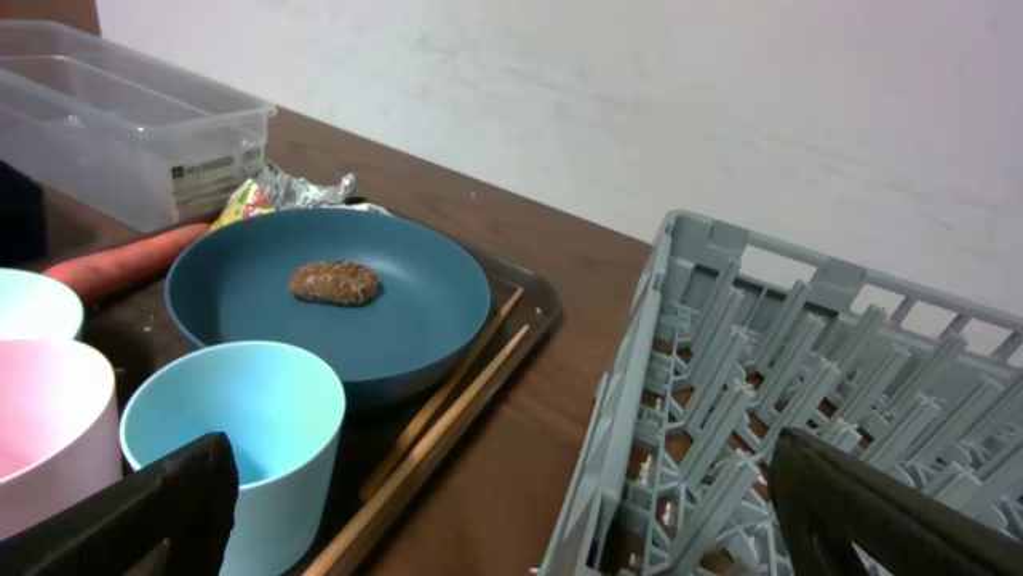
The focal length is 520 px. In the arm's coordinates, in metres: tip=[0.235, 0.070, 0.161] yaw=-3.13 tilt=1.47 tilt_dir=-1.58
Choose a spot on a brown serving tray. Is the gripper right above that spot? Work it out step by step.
Brown serving tray: pixel (130, 330)
Where the gripper would land: below the picture
Offset right in the picture ~ -0.220 m
Offset up in the picture ~ 0.205 m
Picture right, in the arm's axes = (cos(yaw), sin(yaw)) = (cos(-3.13), sin(-3.13)) = (-1.000, -0.012)
Picture up, in the arm's axes = (-sin(yaw), cos(yaw)) = (0.012, -1.000)
Move = offset right * picture right + offset up * picture up = -0.220 * (-1.000, -0.012) + 0.205 * (0.012, -1.000) = (0.222, -0.202) m
Target = tip + move = (0.235, 0.070) + (0.222, -0.202) = (0.457, -0.132) m
Distance to move = sqrt(0.222**2 + (-0.202)**2) = 0.300 m
Lined up (within 0.02 m)? 0.300 >= 0.02, so no
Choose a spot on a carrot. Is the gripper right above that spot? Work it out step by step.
Carrot: pixel (104, 272)
Where the gripper would land: below the picture
Offset right in the picture ~ -0.247 m
Offset up in the picture ~ 0.229 m
Picture right, in the arm's axes = (cos(yaw), sin(yaw)) = (cos(-3.13), sin(-3.13)) = (-1.000, -0.012)
Picture up, in the arm's axes = (-sin(yaw), cos(yaw)) = (0.012, -1.000)
Move = offset right * picture right + offset up * picture up = -0.247 * (-1.000, -0.012) + 0.229 * (0.012, -1.000) = (0.250, -0.226) m
Target = tip + move = (0.235, 0.070) + (0.250, -0.226) = (0.485, -0.156) m
Distance to move = sqrt(0.250**2 + (-0.226)**2) = 0.337 m
Lined up (within 0.02 m)? 0.337 >= 0.02, so no
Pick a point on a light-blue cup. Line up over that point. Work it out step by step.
Light-blue cup: pixel (253, 391)
Where the gripper would land: below the picture
Offset right in the picture ~ -0.098 m
Offset up in the picture ~ 0.109 m
Picture right, in the arm's axes = (cos(yaw), sin(yaw)) = (cos(-3.13), sin(-3.13)) = (-1.000, -0.012)
Picture up, in the arm's axes = (-sin(yaw), cos(yaw)) = (0.012, -1.000)
Move = offset right * picture right + offset up * picture up = -0.098 * (-1.000, -0.012) + 0.109 * (0.012, -1.000) = (0.099, -0.108) m
Target = tip + move = (0.235, 0.070) + (0.099, -0.108) = (0.334, -0.038) m
Distance to move = sqrt(0.099**2 + (-0.108)**2) = 0.147 m
Lined up before moving (within 0.02 m)? 0.147 >= 0.02, so no
